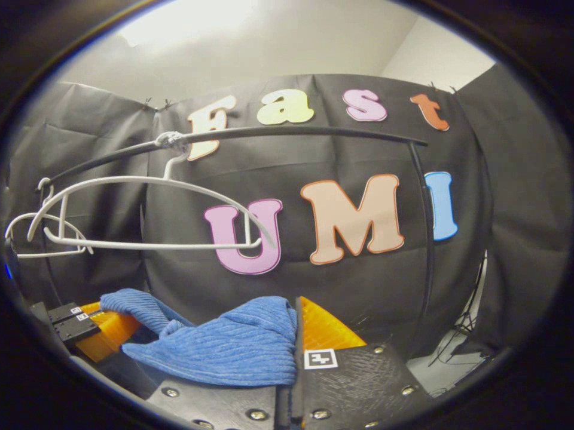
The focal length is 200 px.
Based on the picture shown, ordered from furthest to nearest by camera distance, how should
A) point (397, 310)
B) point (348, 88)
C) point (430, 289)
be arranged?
point (348, 88) > point (397, 310) > point (430, 289)

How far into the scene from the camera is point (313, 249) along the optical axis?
62.2 centimetres

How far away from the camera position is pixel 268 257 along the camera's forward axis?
0.641m

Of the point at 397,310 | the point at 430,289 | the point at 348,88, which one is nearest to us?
the point at 430,289

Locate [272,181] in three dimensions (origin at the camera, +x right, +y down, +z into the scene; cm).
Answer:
(-4.8, -13.0, 64.7)

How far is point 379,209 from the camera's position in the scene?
602mm

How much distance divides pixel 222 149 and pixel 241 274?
551 millimetres

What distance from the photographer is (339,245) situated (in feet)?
2.022

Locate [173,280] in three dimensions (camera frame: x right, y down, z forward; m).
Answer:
(-0.474, 0.309, 0.650)

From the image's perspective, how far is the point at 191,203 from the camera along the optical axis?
0.688 metres

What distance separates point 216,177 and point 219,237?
25.9cm

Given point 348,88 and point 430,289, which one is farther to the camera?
point 348,88

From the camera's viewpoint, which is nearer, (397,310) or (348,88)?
(397,310)

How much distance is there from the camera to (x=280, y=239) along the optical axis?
636mm

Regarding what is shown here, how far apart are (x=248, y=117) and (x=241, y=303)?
0.844 metres

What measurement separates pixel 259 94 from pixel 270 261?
0.834 meters

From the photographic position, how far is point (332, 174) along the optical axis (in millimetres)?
628

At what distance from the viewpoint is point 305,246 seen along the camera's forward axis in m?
0.625

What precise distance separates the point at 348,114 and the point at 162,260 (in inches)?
41.19

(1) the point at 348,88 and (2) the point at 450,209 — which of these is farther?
(1) the point at 348,88

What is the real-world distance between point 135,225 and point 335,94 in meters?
1.079

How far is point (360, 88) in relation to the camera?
0.685 metres

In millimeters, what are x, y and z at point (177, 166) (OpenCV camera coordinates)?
(-473, -239, 703)
